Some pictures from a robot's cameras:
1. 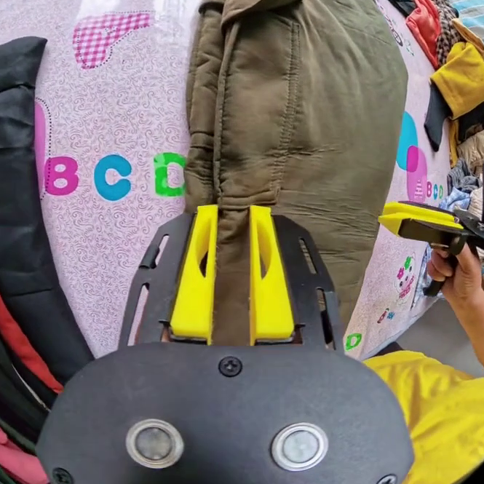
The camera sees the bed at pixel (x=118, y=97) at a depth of fourteen centimetres.
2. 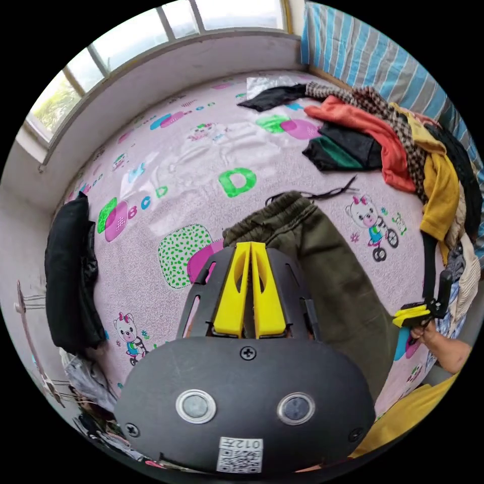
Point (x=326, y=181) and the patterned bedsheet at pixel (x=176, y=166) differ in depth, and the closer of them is point (x=326, y=181).
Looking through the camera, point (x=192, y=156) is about thirty-eight centimetres away.
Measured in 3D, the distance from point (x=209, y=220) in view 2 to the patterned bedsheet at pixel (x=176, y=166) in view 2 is twenty-four centimetres.
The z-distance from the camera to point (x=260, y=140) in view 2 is thirty-six centimetres.
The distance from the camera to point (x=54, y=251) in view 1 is sixteen centimetres.
